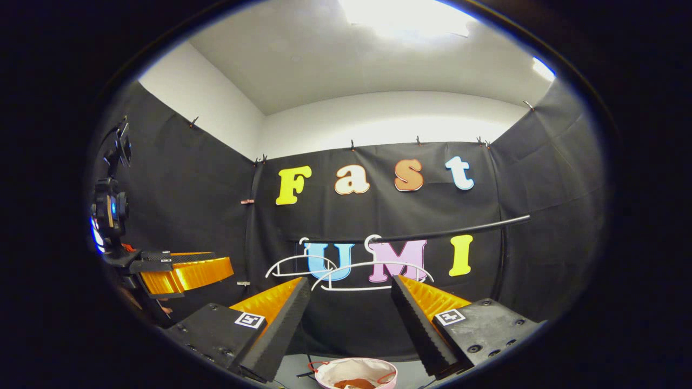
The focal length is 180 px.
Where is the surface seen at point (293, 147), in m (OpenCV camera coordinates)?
(-0.580, -0.636, 1.724)

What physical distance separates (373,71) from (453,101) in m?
1.143

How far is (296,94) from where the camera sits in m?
1.797

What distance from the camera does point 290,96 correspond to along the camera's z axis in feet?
5.914

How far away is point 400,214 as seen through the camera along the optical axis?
100.8 cm

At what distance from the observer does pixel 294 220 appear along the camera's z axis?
3.659 feet

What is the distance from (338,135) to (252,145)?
1067 millimetres

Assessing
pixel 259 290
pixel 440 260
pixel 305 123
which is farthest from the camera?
pixel 305 123

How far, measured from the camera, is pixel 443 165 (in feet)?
3.456

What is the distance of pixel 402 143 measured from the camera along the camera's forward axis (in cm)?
117.1

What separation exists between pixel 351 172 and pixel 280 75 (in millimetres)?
1703

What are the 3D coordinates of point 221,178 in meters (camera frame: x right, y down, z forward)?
(-0.936, -0.177, 1.019)

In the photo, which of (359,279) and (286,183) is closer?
(359,279)

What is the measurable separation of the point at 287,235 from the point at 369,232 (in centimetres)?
54.3

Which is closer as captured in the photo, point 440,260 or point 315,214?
point 440,260

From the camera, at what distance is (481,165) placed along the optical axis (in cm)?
98.8

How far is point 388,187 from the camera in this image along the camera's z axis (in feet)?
3.537
